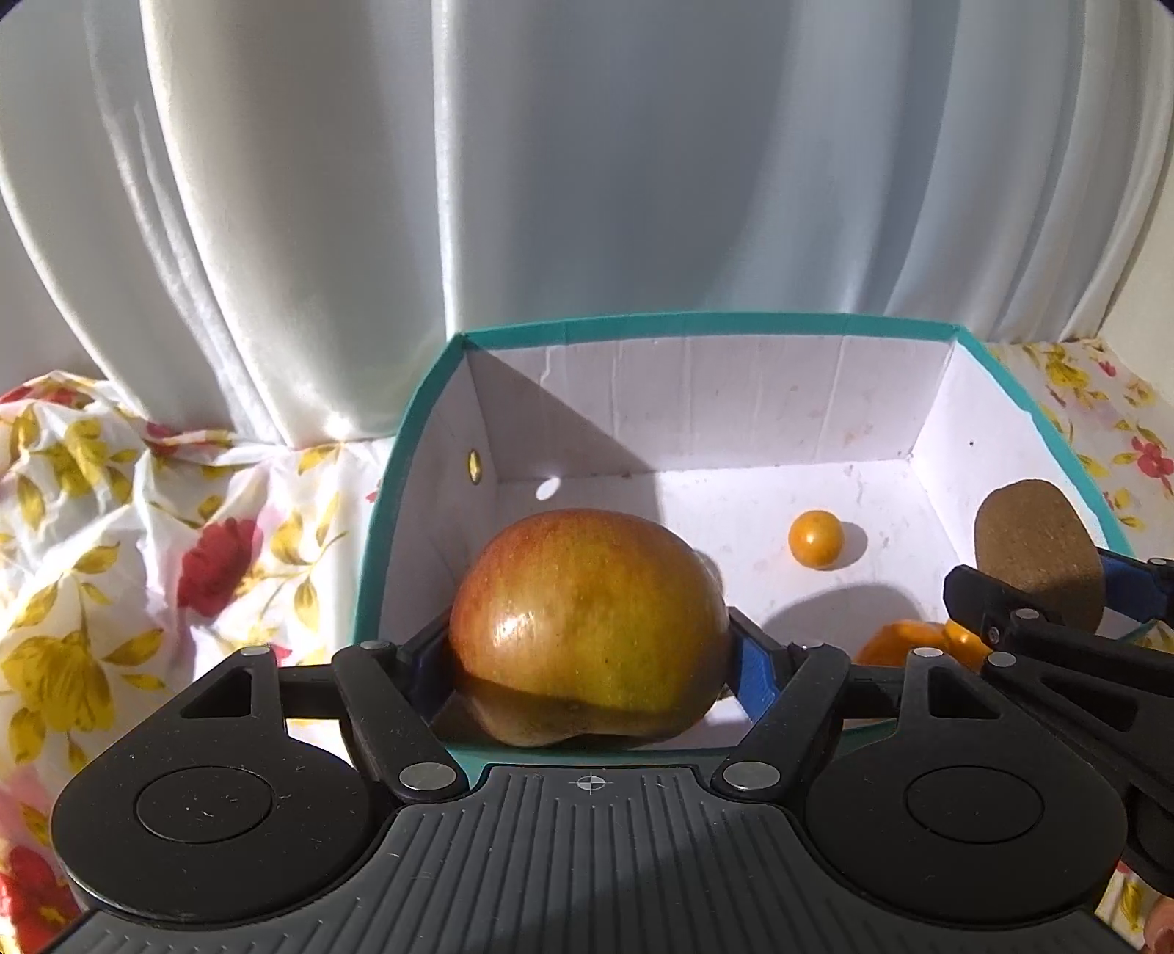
the red-yellow apple width, estimated	6cm
farther from lens, the small orange fruit or the kiwi	the small orange fruit
nearer item, the red-yellow apple vs the white curtain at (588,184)	the red-yellow apple
